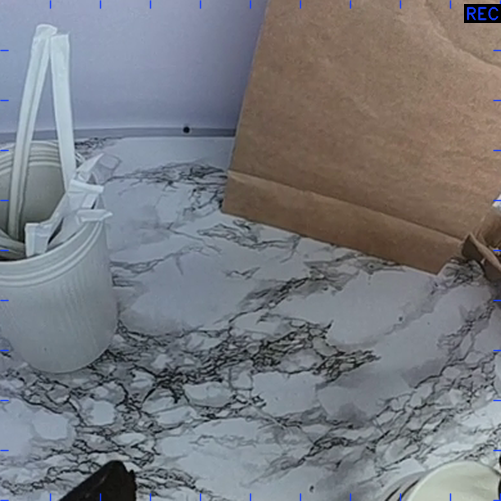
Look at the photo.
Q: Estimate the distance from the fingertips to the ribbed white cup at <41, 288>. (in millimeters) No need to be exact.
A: 210 millimetres.
